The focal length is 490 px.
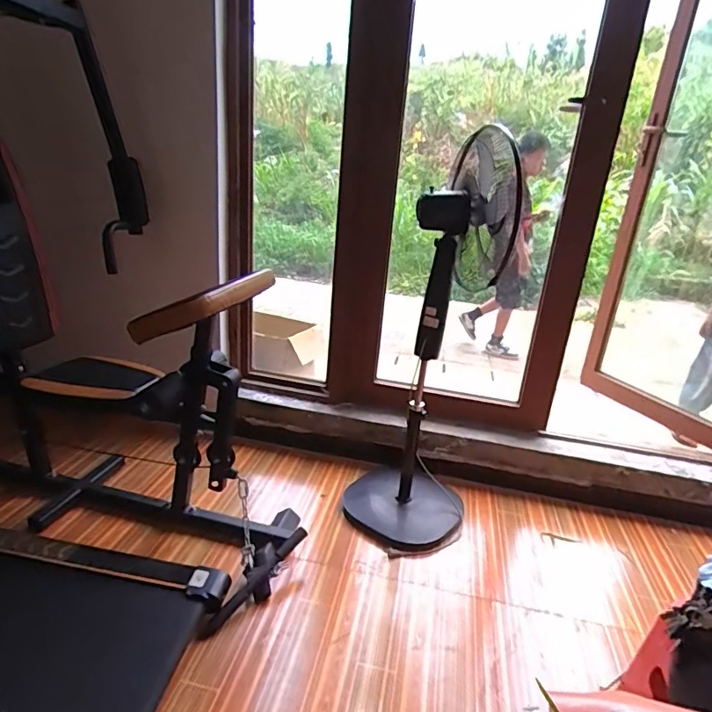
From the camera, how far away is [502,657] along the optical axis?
4.286 feet

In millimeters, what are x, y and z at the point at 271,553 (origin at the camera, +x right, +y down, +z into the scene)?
(-255, 593, 1481)

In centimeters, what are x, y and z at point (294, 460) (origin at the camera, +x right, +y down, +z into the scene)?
(-25.9, 44.2, 209.3)

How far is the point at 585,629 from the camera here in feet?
4.592

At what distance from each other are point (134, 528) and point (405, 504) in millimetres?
923

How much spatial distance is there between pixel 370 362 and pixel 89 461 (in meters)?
1.163

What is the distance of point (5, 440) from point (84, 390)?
2.335 feet

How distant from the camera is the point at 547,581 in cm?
157.4

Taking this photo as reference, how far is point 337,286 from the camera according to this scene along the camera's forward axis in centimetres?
222.7

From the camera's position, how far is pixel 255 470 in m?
1.992

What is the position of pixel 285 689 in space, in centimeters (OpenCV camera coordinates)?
(-16.8, 79.2, 117.1)

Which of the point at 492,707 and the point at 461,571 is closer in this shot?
the point at 492,707

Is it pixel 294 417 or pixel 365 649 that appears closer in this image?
pixel 365 649

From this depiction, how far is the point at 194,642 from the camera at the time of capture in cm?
124.8

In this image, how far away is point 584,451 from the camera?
2.003 meters

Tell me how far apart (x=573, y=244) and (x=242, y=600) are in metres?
1.775

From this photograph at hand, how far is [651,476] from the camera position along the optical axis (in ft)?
6.315

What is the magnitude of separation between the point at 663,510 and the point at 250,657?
163.5cm

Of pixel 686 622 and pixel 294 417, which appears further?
pixel 294 417

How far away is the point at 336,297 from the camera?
2242 millimetres

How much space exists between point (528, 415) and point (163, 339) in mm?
1545

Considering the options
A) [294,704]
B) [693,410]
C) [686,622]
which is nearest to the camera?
[686,622]

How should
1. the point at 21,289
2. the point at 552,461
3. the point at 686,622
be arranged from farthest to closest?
1. the point at 552,461
2. the point at 21,289
3. the point at 686,622
